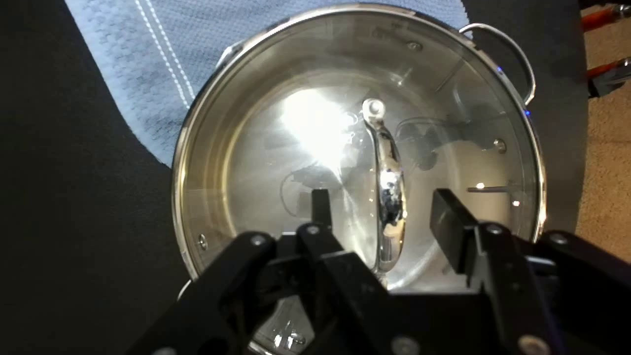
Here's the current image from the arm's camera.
What depth would a depth sensor at the camera report for the spot at (528, 318), in metres? Round it.
=> The depth is 0.08 metres.
What depth would a depth sensor at the camera report for the spot at (85, 51), in metres? Round it.
=> The depth is 0.33 metres.
What depth would a depth sensor at the camera report for the spot at (546, 278), in metres? Round it.
=> The depth is 0.12 metres.
